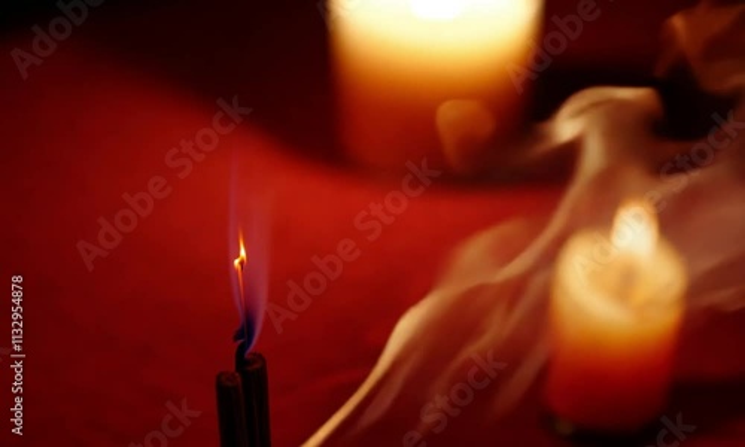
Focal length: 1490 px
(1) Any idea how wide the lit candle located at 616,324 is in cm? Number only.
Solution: 3.6
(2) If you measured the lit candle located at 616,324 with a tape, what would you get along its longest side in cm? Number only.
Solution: 6.8
